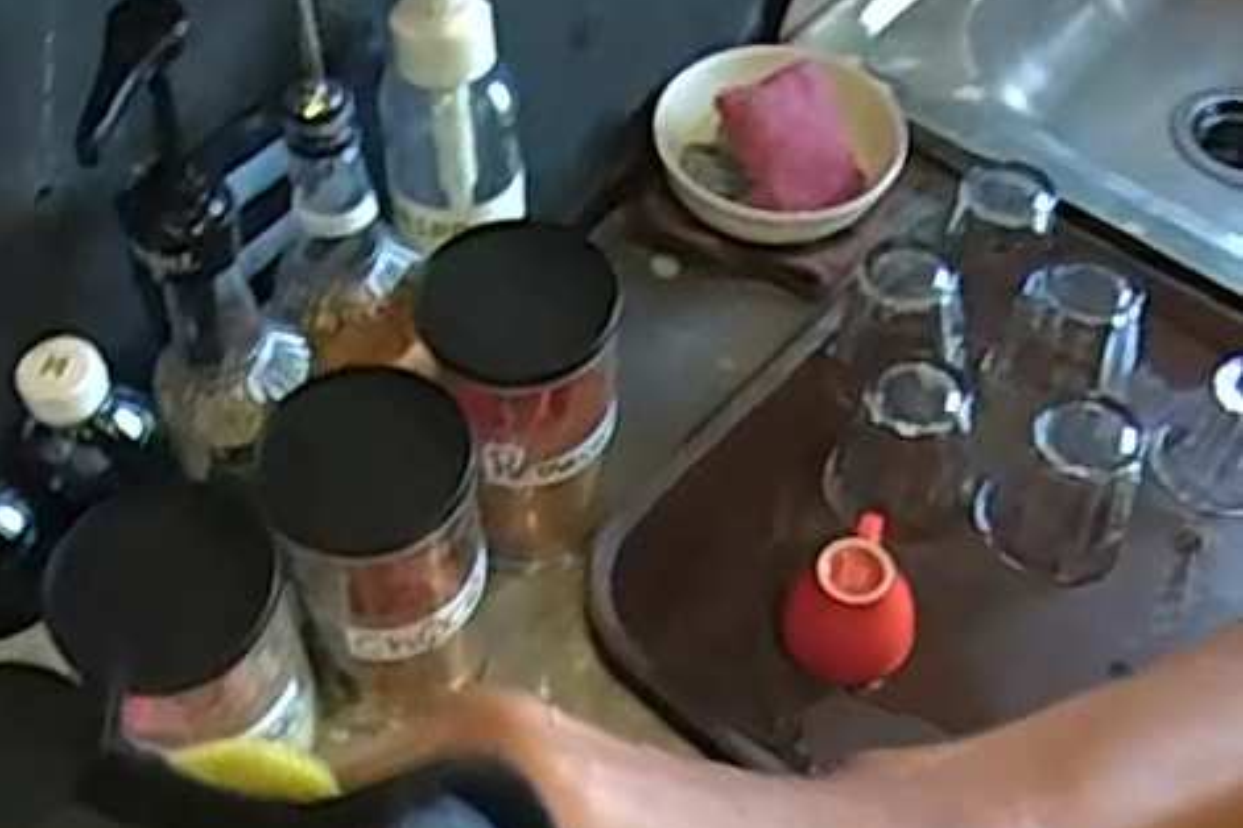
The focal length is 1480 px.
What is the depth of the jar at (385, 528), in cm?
67.9
